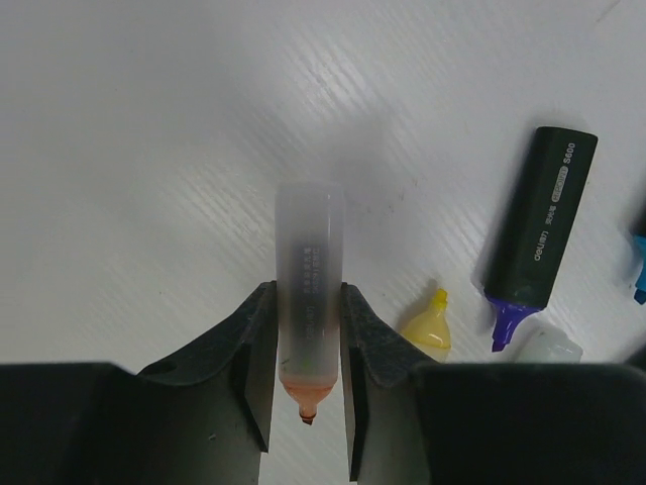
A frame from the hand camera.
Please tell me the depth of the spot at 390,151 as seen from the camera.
16.8 cm.
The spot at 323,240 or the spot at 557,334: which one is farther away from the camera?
The spot at 557,334.
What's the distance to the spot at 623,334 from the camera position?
18.3 cm.
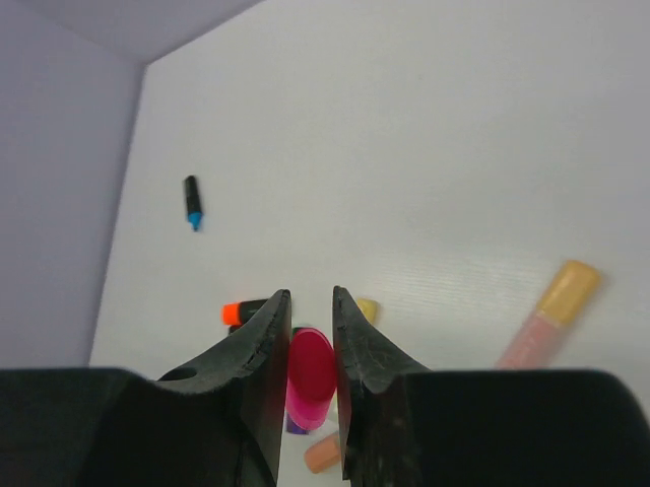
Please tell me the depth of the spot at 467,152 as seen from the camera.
34.7 cm.
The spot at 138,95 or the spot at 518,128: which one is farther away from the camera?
The spot at 138,95.
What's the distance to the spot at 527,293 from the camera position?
29.6 cm.
